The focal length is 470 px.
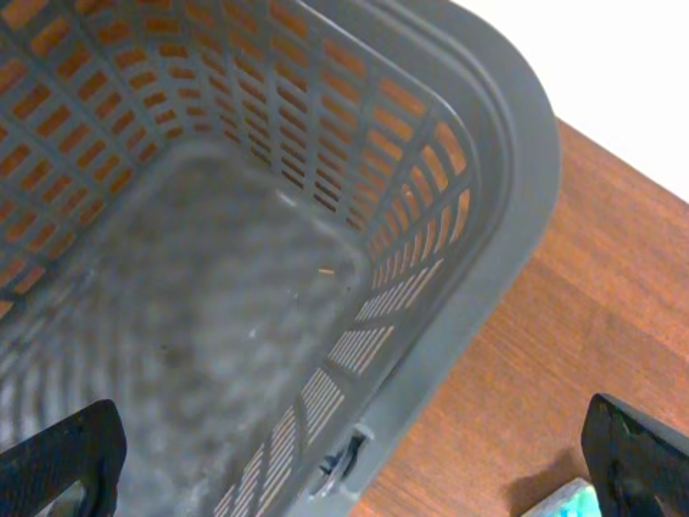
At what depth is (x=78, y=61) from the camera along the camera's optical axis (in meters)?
0.300

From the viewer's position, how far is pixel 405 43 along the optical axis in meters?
0.177

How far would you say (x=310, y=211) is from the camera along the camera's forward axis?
0.426m

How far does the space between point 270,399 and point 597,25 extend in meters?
0.419

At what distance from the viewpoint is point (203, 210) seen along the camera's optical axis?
42.4cm

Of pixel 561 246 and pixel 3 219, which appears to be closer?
pixel 3 219

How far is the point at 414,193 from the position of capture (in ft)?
0.891

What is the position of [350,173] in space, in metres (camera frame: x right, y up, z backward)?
(0.005, 0.059, -0.324)

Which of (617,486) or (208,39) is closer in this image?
(617,486)

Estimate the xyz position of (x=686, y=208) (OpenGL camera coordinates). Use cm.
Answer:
(36.0, 5.2, -47.5)

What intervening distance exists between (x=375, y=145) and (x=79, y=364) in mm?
307

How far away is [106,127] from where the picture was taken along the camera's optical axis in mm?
351

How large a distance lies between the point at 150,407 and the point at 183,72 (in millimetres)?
265

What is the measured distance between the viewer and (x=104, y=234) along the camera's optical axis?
41.0 centimetres

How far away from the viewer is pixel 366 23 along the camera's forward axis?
0.183 meters

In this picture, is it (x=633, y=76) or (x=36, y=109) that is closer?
(x=36, y=109)

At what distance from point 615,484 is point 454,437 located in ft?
1.189

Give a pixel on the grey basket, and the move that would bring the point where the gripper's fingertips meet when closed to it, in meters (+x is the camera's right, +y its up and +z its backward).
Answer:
[507, 158], offset (0.053, 0.068, -0.061)
